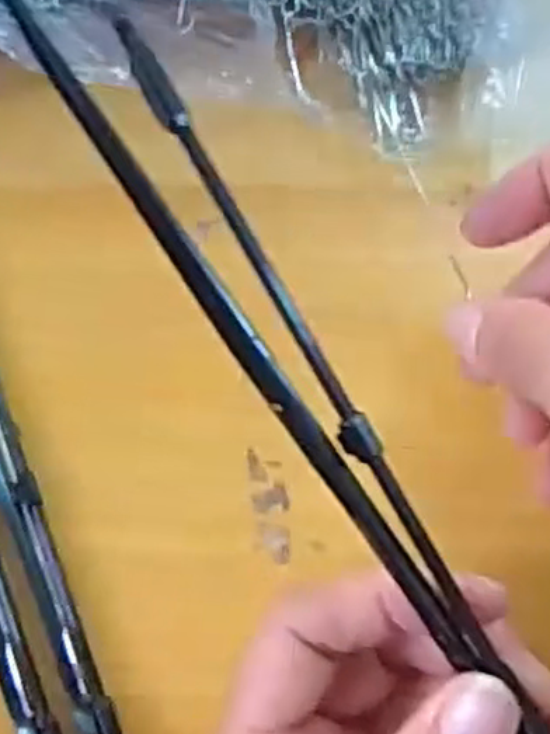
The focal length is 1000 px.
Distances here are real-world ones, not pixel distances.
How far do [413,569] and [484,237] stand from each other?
0.096 meters

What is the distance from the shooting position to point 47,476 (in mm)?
268

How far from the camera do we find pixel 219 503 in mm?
267

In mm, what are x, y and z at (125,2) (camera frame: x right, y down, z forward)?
(-43, -104, 281)

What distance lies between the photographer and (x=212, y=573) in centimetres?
26.2

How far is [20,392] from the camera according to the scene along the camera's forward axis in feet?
0.906

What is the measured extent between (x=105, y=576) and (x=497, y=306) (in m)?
0.121

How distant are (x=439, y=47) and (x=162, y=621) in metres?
0.185

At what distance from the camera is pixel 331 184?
0.291m

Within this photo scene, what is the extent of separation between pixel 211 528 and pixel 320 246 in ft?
0.283

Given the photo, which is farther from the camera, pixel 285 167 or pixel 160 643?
pixel 285 167

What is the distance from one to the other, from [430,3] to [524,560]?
0.547ft

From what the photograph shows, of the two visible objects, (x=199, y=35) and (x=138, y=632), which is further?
(x=199, y=35)

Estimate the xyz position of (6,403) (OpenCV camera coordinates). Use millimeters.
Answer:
(-74, 10, 275)

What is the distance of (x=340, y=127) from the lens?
292 millimetres

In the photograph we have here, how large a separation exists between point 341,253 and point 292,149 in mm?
34

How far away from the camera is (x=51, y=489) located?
266 mm

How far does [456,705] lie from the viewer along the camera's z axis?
0.204 meters

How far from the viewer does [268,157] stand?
28.7 cm

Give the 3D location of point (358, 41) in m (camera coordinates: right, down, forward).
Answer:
(0.025, -0.098, 0.296)
